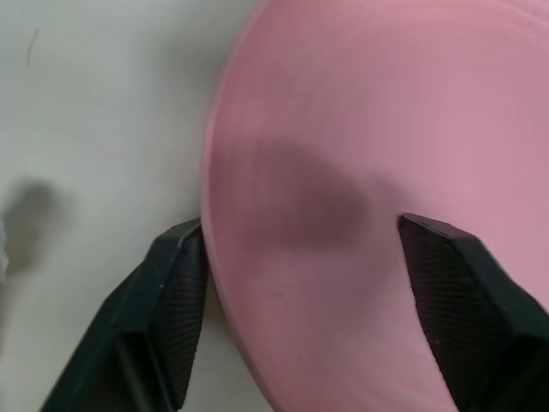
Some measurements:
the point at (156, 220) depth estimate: 10.5 centimeters
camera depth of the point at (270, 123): 10.6 centimeters
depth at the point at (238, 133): 10.1 centimeters
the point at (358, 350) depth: 10.1 centimeters
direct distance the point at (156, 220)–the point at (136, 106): 4.0 centimeters
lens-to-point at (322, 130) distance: 11.3 centimeters
